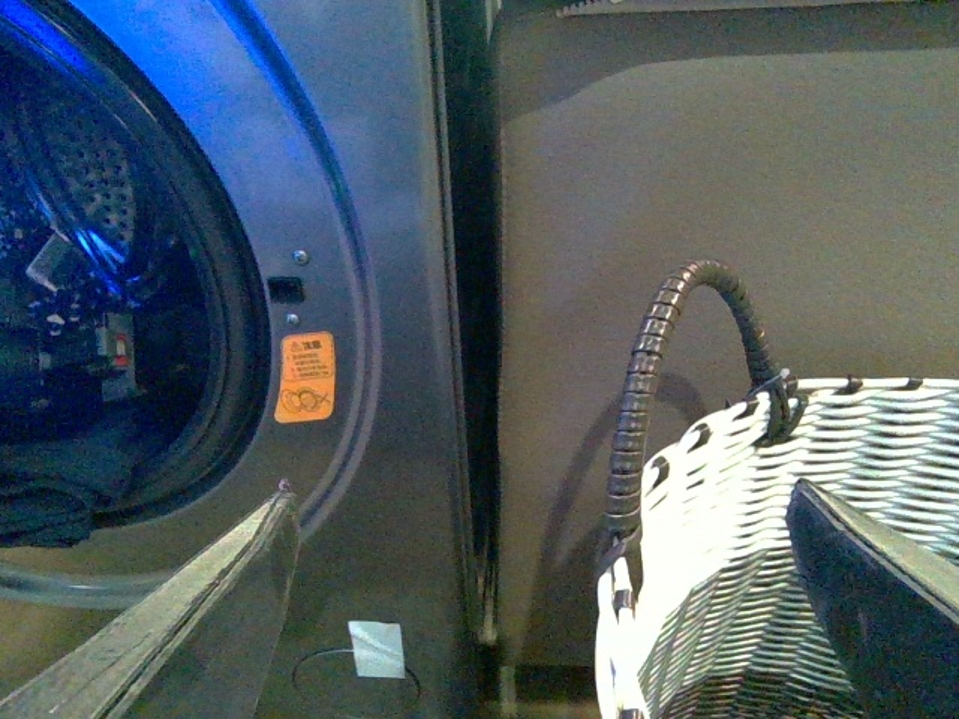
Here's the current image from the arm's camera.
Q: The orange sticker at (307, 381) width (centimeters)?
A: Around 3.3 centimeters, I'd say.
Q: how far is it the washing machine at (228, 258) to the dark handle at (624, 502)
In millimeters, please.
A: I'd say 239 millimeters.
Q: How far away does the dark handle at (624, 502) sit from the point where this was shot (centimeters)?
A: I'd say 20.7 centimeters.
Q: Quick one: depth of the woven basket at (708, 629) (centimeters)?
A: 38.4 centimeters, roughly.
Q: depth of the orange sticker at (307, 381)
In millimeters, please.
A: Depth: 349 millimeters.
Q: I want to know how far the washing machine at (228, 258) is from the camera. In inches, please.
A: It's about 12.5 inches away.
